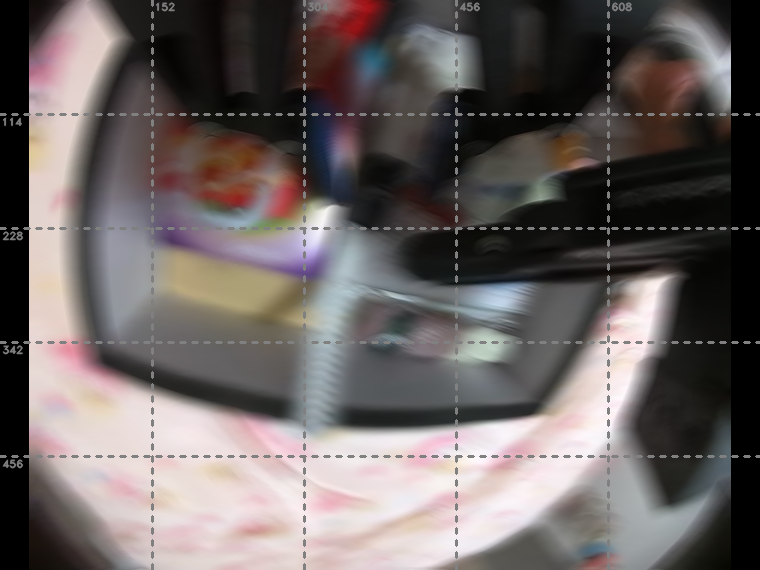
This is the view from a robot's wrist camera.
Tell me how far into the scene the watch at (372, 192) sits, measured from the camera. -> About 6.3 inches.
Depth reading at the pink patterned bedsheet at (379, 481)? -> Somewhere near 11.4 inches.
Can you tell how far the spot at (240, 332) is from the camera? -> Around 6.2 inches.
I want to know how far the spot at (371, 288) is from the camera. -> The depth is 7.1 inches.
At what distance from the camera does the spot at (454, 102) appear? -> Looks like 2.5 inches.
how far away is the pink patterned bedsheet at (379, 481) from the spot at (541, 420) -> ~11.7 inches
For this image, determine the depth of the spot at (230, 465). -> It's 8.3 inches away.
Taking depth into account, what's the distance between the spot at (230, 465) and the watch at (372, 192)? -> Around 12.8 inches.
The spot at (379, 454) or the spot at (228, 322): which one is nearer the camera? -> Should be the spot at (228, 322).
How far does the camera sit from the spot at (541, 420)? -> Close to 14.4 inches.
